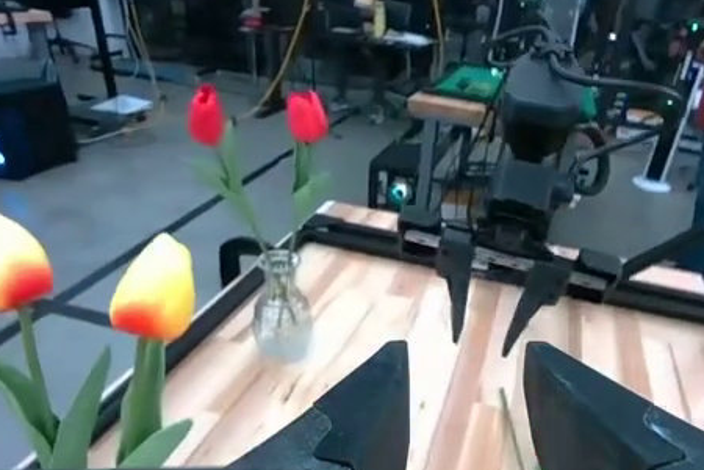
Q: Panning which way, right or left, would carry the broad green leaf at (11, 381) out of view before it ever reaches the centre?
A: Right
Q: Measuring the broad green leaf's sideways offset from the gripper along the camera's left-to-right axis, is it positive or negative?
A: Negative
